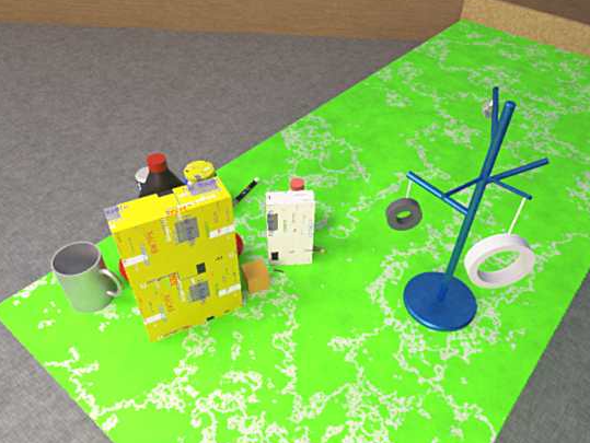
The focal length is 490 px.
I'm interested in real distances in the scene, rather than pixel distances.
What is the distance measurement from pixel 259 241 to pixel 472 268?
49.6 centimetres

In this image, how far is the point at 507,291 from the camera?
1.00 metres

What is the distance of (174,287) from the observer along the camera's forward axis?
83.5 centimetres

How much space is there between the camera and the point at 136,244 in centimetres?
73.9

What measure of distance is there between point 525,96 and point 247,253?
1111mm

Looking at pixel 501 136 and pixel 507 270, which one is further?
pixel 507 270

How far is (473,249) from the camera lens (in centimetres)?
74.6

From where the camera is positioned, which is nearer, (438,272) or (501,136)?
(501,136)

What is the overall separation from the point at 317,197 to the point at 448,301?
0.41 m

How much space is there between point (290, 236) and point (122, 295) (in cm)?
35.5

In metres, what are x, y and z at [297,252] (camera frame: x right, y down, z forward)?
(0.005, 0.064, 1.020)

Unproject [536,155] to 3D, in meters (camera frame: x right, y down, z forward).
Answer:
(0.674, -0.183, 1.351)

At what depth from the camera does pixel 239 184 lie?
4.071 feet

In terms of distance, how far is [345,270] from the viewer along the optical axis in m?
1.03

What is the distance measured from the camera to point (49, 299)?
973 mm

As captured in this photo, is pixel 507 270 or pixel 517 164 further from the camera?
pixel 517 164

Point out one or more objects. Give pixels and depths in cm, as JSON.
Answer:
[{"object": "mug", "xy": [87, 284], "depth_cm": 89.8}, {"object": "box", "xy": [180, 255], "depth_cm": 79.5}]

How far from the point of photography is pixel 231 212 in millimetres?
788
